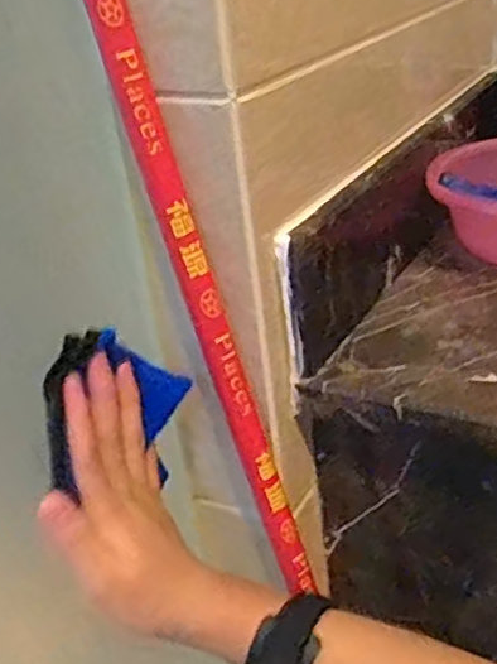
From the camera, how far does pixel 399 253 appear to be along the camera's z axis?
0.611 m

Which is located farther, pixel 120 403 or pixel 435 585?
pixel 435 585

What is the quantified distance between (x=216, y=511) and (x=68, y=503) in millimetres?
170

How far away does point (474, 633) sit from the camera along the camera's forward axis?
22.90 inches

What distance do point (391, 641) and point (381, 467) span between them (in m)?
0.148

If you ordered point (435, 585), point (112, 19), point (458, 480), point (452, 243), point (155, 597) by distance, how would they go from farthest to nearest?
point (452, 243) > point (435, 585) > point (458, 480) > point (155, 597) > point (112, 19)

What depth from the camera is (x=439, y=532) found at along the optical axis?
548mm

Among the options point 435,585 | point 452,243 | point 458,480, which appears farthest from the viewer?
point 452,243

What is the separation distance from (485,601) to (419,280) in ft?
0.827

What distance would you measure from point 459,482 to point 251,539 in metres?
0.162

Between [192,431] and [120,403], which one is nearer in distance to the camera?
[120,403]

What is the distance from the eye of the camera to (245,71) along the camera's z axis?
0.419 meters

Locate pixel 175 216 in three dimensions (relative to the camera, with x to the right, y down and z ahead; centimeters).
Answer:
(-4.0, -6.5, 44.2)

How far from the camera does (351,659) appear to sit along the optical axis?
418mm

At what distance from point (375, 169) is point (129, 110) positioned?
0.696 feet

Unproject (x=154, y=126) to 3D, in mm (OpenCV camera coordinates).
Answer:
(-50, -111, 425)

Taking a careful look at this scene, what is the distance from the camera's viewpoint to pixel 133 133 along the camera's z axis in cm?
42.8

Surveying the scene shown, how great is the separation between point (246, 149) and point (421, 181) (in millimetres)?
244

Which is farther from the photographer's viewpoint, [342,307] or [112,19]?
[342,307]

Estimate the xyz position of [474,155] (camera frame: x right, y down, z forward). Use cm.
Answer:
(19.2, -15.0, 63.7)

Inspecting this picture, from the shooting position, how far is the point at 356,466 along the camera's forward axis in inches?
21.98

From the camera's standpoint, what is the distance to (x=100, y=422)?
46.4 centimetres

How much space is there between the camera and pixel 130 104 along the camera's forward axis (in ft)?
1.375
